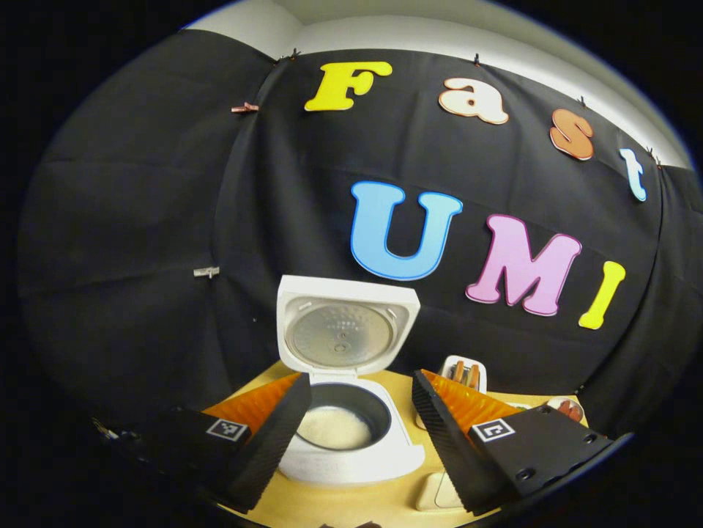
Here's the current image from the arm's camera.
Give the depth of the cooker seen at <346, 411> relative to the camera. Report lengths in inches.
Approximately 17.7 in
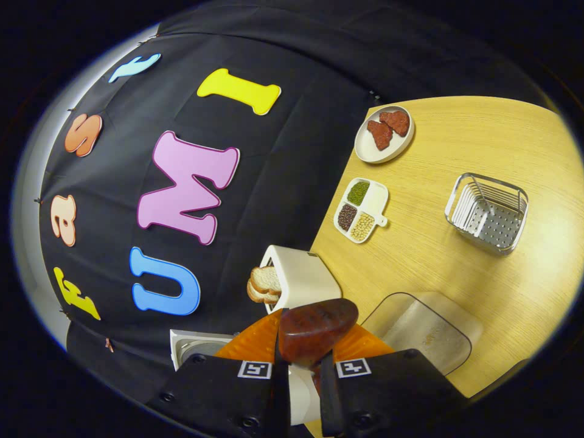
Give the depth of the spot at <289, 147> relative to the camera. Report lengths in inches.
Approximately 25.2 in
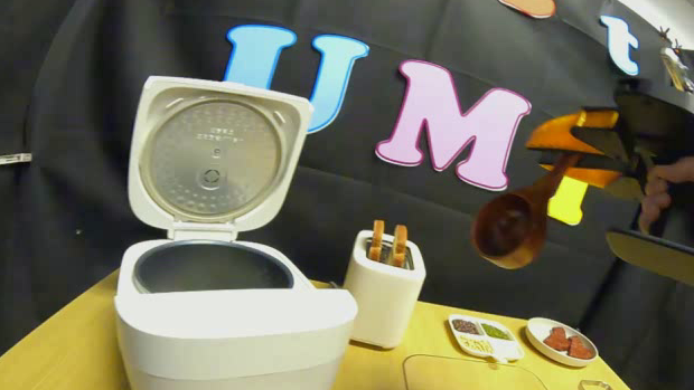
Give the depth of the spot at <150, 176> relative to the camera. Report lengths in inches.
Approximately 17.7 in
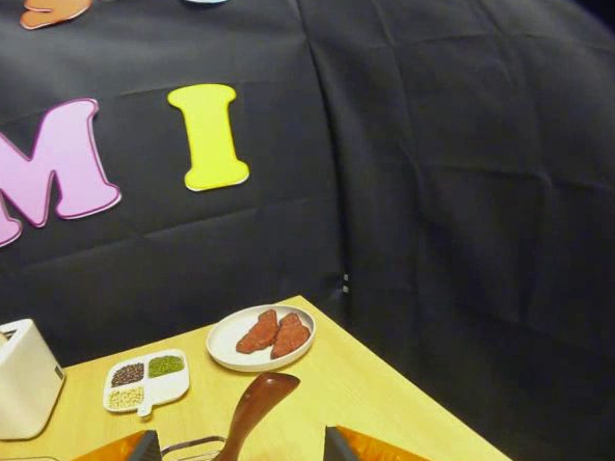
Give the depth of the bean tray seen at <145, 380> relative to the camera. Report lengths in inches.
Approximately 17.9 in
